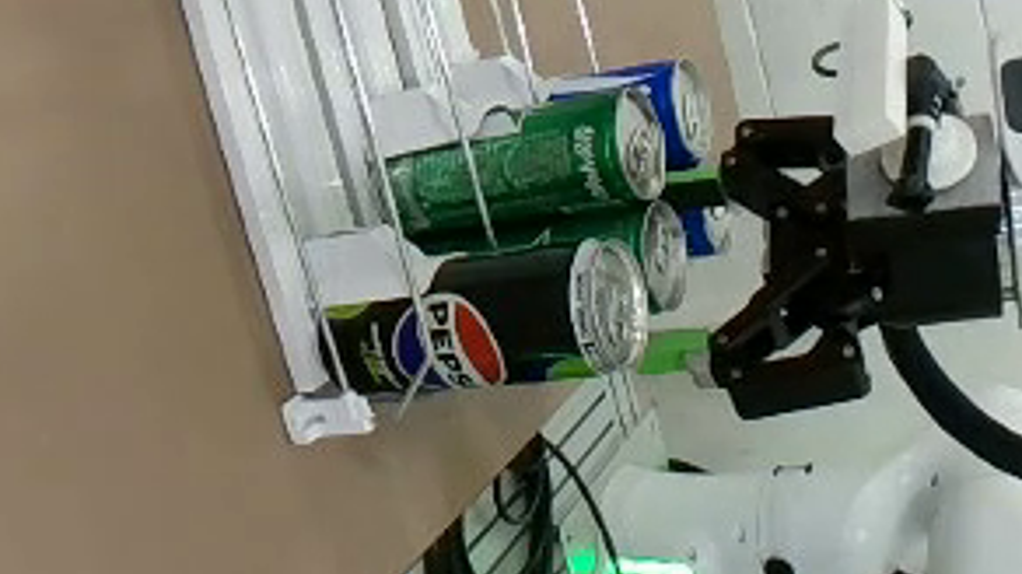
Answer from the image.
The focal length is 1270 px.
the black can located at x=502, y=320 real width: 0.050 m
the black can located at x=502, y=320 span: 0.134 m
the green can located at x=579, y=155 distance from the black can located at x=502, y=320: 0.087 m
